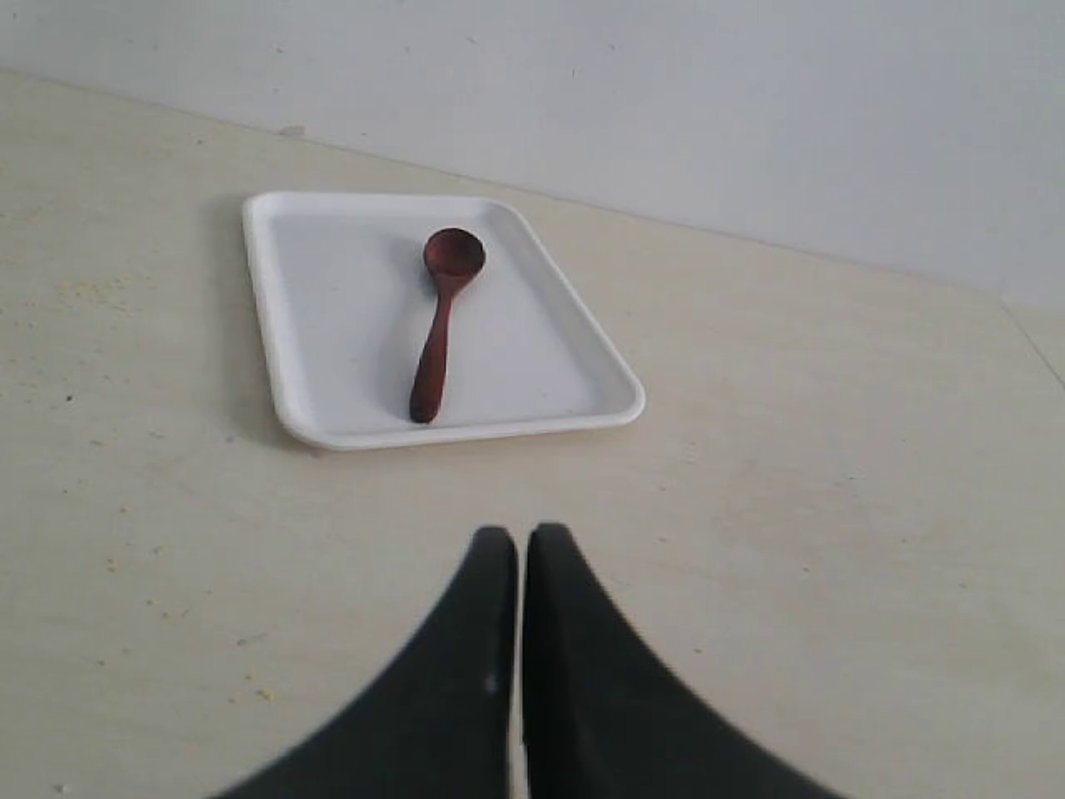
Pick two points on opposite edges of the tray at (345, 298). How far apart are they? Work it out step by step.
True span ≈ 19.5 cm
Opposite edges: (261, 325), (578, 298)
Span in pixels = sqrt((578 - 261)^2 + (325 - 298)^2) = 318 px
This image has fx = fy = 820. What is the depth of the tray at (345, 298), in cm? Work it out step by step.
Distance = focal length * true span / span in pixels = 820 * 19.5 / 318 = 50.3 cm
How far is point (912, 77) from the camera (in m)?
0.580
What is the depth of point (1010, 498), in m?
0.457
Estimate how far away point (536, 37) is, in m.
0.597
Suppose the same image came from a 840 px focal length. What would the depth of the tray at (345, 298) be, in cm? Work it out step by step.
Distance = focal length * true span / span in pixels = 840 * 19.5 / 318 = 51.5 cm
